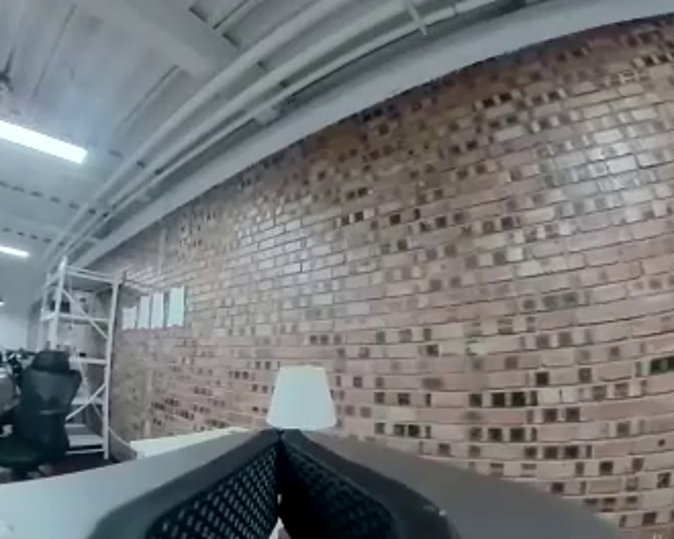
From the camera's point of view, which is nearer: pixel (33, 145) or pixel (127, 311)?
pixel (33, 145)

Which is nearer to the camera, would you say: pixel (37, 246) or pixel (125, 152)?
pixel (125, 152)

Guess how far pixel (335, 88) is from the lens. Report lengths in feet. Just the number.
5.5

